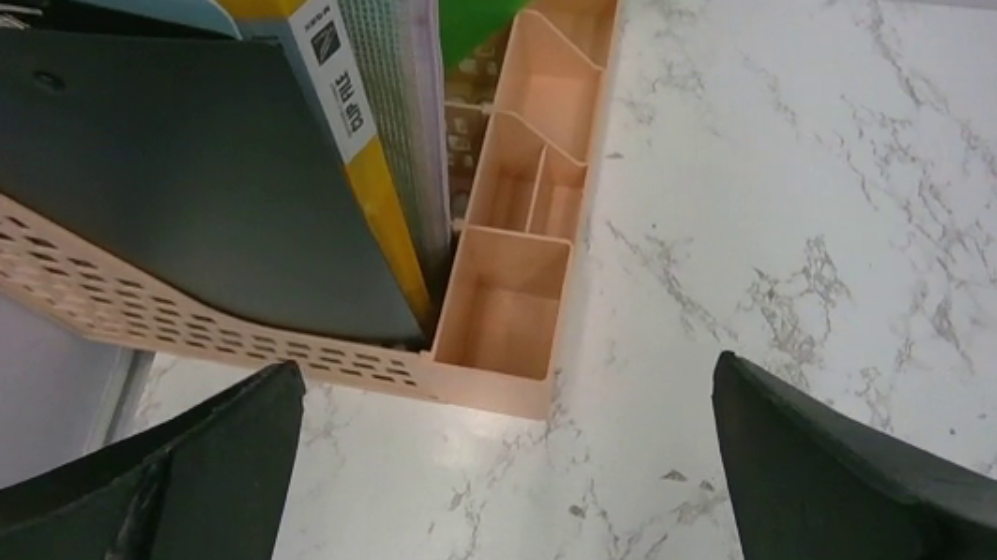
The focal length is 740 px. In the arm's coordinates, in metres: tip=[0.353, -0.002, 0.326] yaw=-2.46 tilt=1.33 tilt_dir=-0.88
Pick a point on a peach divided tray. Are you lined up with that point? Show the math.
Peach divided tray: at (505, 379)
Where the gripper would land, going straight down: (534, 550)
Offset right in the image: about -0.012 m
Offset up in the image: about 0.076 m
Image right, in the arm's axes = (cos(yaw), sin(yaw)) = (cos(-2.46), sin(-2.46)) = (-0.777, -0.630)
Image up, in the arm's axes = (-sin(yaw), cos(yaw)) = (0.630, -0.777)
Move = offset right * image right + offset up * image up = -0.012 * (-0.777, -0.630) + 0.076 * (0.630, -0.777) = (0.057, -0.051) m
Target = tip + move = (0.353, -0.002) + (0.057, -0.051) = (0.410, -0.053) m
Length of the move = sqrt(0.057^2 + (-0.051)^2) = 0.076 m
Lined up (within 0.02 m)? 0.076 >= 0.02, so no
